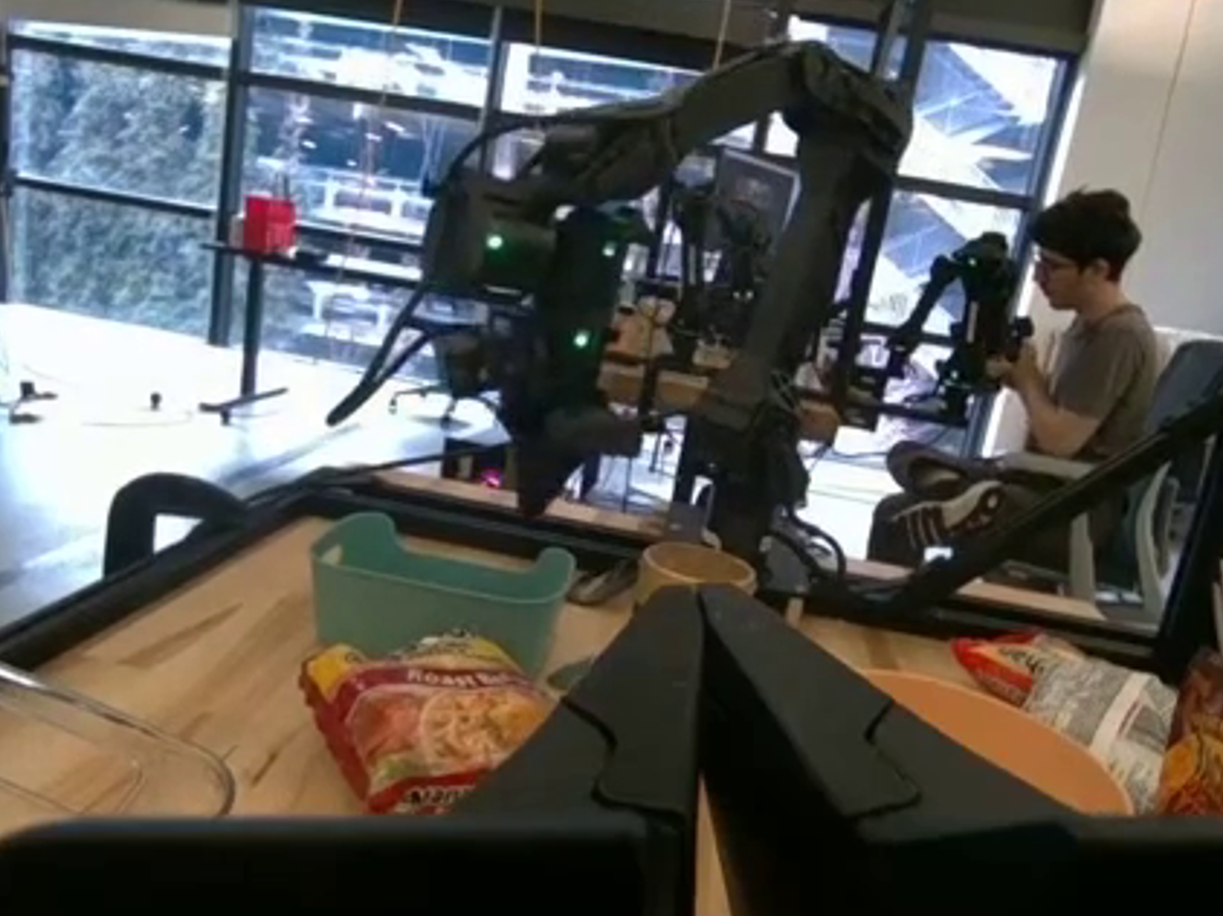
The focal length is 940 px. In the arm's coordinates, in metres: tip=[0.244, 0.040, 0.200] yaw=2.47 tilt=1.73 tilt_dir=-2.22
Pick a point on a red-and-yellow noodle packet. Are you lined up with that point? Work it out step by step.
Red-and-yellow noodle packet: at (430, 723)
Going straight down, the gripper lands: below the image
Gap right in the image ≈ -0.070 m
Gap up in the image ≈ 0.283 m
Image right, in the arm's axes = (cos(yaw), sin(yaw)) = (cos(2.47), sin(2.47)) = (-0.783, 0.622)
Image up, in the arm's axes = (-sin(yaw), cos(yaw)) = (-0.622, -0.783)
Move = gap right × image right + gap up × image up = -0.070 × (-0.783, 0.622) + 0.283 × (-0.622, -0.783) = (-0.121, -0.265) m
New position = tip + move = (0.244, 0.040) + (-0.121, -0.265) = (0.123, -0.225) m
Length of the move = √((-0.121)² + (-0.265)²) = 0.291 m
Lined up (within 0.02 m)? 0.291 ≥ 0.02, so no
